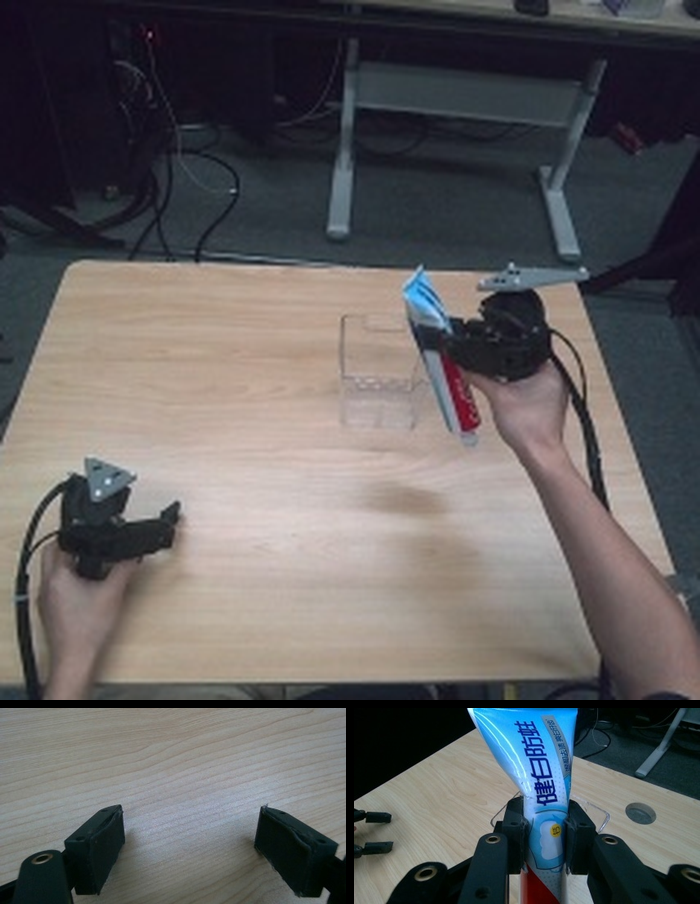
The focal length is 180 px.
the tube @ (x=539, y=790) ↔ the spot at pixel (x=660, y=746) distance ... 1.63 metres
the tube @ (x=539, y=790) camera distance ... 0.09 metres
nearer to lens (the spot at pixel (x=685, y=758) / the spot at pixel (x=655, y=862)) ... the spot at pixel (x=655, y=862)
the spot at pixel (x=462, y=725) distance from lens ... 0.76 metres
